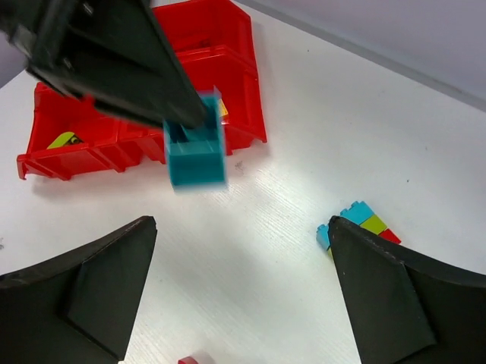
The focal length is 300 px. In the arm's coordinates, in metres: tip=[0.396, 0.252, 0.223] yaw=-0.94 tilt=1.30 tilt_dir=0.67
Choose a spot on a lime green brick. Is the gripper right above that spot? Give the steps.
Lime green brick: at (373, 224)
Spot straight below the gripper: (268, 280)
Error right in the picture: about 0.117 m
Error up in the picture: about 0.052 m
Picture right, in the arm's axes = (cos(yaw), sin(yaw)) = (cos(-0.94), sin(-0.94)) = (0.590, -0.808)
Picture up, in the arm's axes = (-sin(yaw), cos(yaw)) = (0.808, 0.590)
Move = error right * picture right + error up * picture up = 0.117 * (0.590, -0.808) + 0.052 * (0.808, 0.590) = (0.111, -0.064) m
Goal = tip + move = (0.396, 0.252) + (0.111, -0.064) = (0.507, 0.188) m
Length of the move = sqrt(0.111^2 + (-0.064)^2) = 0.128 m
Lined up (within 0.02 m)? 0.128 >= 0.02, so no
